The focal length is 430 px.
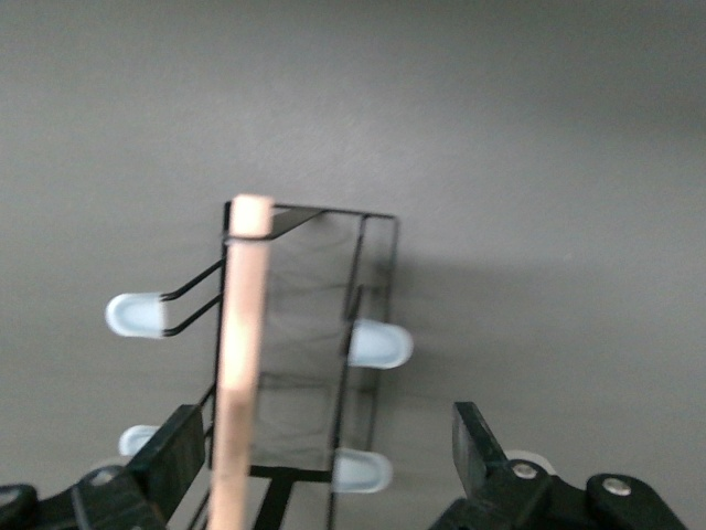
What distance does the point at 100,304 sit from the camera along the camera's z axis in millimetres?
348

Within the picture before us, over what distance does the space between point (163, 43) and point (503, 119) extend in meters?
0.259

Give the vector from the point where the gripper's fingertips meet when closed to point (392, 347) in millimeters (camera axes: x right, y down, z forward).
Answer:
(31, -18, 79)

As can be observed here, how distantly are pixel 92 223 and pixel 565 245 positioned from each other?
37.3 centimetres

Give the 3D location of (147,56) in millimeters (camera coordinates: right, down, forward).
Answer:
(-157, -159, 318)

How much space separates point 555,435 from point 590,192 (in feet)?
0.653

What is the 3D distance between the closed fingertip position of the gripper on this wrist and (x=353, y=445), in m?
0.214

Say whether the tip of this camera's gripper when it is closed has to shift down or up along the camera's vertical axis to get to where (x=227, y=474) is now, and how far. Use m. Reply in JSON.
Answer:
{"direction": "down", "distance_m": 0.022}

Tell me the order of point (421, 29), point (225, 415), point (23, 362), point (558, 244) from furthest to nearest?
point (23, 362) > point (558, 244) > point (421, 29) > point (225, 415)

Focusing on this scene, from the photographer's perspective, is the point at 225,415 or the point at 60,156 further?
the point at 60,156

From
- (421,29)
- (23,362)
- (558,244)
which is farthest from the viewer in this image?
(23,362)

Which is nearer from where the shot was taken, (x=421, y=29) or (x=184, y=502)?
(x=421, y=29)

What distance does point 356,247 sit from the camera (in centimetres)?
33.1

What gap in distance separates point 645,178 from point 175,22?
370 mm

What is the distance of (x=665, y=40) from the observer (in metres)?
0.304

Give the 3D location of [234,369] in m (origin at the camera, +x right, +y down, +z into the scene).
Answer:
(-0.048, 0.039, 0.169)

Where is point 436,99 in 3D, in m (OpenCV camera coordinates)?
(0.059, -0.126, 0.316)

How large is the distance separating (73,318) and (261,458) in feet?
0.643

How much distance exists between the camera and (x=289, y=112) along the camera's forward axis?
1.051 feet

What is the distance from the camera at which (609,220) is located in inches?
12.79

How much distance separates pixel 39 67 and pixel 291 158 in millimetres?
203

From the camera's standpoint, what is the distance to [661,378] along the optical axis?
0.342 meters

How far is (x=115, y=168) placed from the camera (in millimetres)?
331

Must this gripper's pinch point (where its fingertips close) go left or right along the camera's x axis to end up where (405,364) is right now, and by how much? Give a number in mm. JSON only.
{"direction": "right", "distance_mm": 50}

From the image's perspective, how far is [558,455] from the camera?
35.5cm

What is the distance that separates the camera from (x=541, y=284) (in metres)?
0.334

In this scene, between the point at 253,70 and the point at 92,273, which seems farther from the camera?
the point at 92,273
